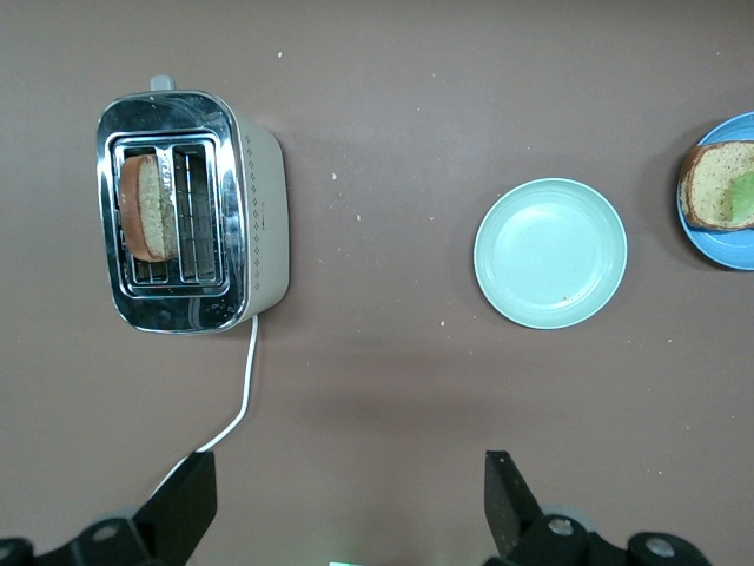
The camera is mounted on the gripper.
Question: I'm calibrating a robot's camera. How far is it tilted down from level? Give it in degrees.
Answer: Roughly 82 deg.

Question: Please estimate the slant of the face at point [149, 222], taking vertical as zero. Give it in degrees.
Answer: Roughly 11 deg.

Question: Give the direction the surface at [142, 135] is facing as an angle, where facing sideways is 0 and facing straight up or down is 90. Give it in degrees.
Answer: Roughly 88 deg.

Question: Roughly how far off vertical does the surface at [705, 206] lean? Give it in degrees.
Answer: Roughly 84 deg.

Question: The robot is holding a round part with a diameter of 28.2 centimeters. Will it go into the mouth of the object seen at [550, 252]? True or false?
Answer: False.

